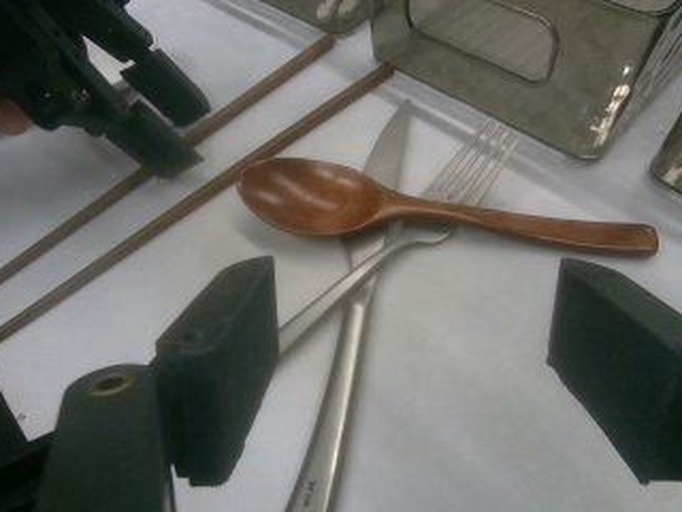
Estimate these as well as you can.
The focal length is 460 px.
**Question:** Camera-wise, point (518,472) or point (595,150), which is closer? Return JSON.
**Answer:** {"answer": "point (518,472)"}

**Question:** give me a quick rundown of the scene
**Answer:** A wooden spoon rests across a metal fork and knife on a white surface, with a pair of chopsticks lying to the left. Clear grey-tinted containers sit along the top of the view. Dark gripper fingers show at the bottom, and another dark gripper reaches in at the upper left.

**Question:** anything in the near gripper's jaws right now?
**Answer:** No, the jaws are open and empty.

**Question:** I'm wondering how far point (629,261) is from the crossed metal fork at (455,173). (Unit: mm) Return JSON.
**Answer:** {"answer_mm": 87}

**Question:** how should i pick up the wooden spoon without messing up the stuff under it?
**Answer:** Grip it by the free part of the handle on the right and lift straight up.

